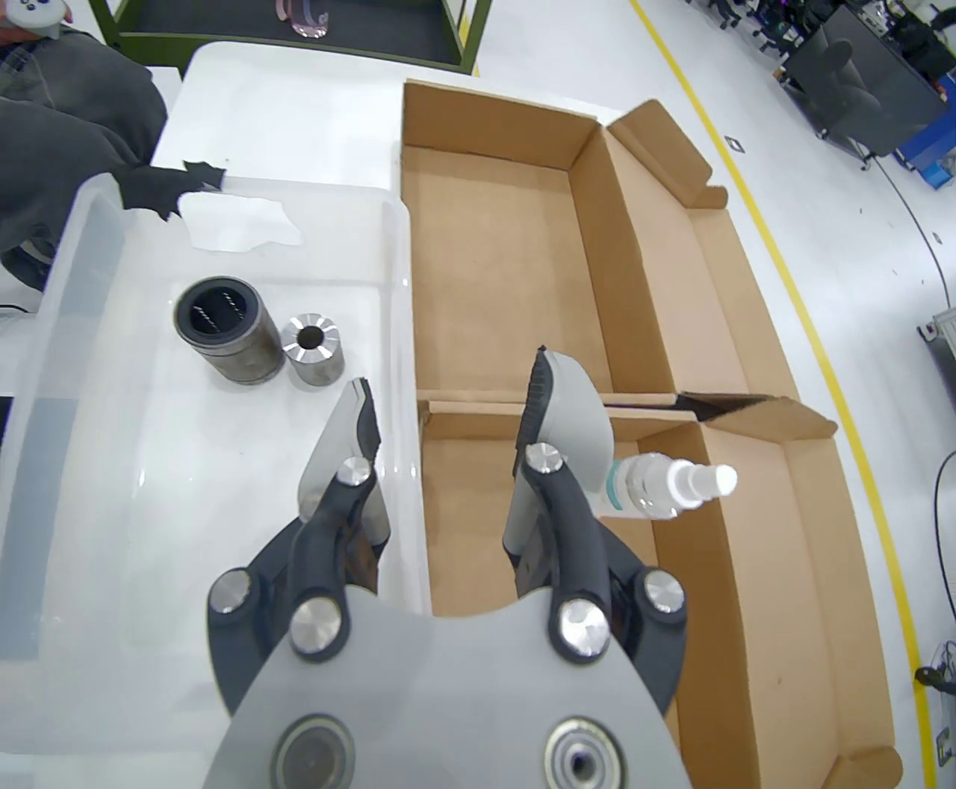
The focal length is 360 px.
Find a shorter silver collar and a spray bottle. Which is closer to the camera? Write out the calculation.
Shorter silver collar: pixel (314, 356), depth ≈ 24.6 cm
Spray bottle: pixel (665, 491), depth ≈ 19.6 cm
Comparison: 19.6 < 24.6
Answer: spray bottle
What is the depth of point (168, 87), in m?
0.899
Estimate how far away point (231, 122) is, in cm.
35.7
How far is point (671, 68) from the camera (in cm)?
199.3
